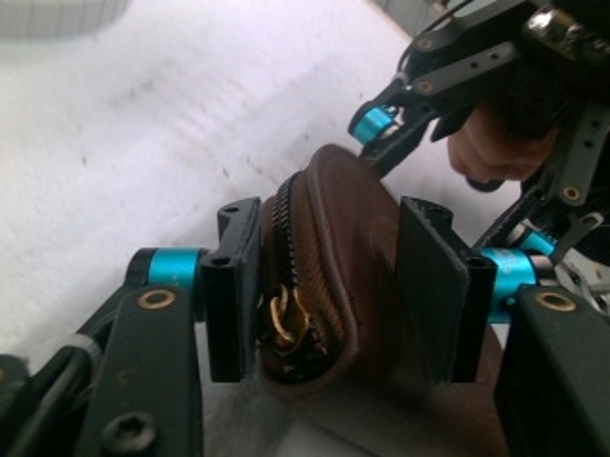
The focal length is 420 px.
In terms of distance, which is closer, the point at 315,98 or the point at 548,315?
the point at 548,315

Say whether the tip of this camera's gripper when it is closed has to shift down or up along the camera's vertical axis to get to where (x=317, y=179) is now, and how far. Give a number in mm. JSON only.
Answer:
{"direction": "up", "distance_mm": 20}

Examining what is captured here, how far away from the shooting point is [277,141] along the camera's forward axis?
0.19 meters

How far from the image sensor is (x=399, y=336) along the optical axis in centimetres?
9.2

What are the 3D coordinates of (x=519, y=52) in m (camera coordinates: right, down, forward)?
(0.085, -0.070, 0.165)

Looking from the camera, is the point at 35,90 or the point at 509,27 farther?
the point at 509,27

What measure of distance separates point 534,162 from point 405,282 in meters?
0.14

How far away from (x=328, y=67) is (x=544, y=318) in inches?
9.79

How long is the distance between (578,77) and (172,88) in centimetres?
15.9

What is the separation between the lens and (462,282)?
0.07m

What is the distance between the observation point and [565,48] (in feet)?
0.52

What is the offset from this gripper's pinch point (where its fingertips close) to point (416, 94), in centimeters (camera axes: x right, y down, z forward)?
(3.6, -5.9, 4.5)

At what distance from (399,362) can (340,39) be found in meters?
0.30

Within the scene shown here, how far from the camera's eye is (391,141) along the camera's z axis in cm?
15.8

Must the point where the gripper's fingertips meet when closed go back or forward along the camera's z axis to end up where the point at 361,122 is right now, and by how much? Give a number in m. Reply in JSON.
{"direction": "forward", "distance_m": 0.045}

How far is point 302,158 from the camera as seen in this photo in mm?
197

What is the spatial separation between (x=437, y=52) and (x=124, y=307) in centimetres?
15.8

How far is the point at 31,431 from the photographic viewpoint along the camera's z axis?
48 millimetres

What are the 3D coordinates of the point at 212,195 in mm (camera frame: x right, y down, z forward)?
(-34, -12, 149)

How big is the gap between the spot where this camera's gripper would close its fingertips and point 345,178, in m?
0.03

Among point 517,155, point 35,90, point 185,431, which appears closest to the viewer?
point 185,431

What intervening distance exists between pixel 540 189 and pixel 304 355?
10.9cm

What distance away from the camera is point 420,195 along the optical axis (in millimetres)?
249

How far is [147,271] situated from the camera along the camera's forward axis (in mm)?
79

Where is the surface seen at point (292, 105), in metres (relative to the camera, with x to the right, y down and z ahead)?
(-0.007, -0.066, 0.221)

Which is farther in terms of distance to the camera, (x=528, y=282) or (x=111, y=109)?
(x=111, y=109)

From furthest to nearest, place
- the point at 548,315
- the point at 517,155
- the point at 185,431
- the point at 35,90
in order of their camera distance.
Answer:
the point at 517,155 → the point at 35,90 → the point at 548,315 → the point at 185,431
